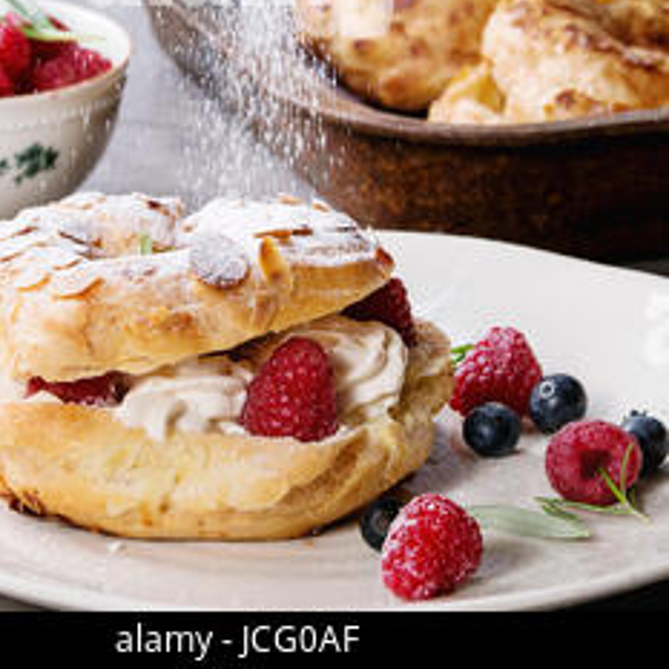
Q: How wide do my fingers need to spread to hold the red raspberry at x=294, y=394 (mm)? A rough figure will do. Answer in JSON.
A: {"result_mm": 19}
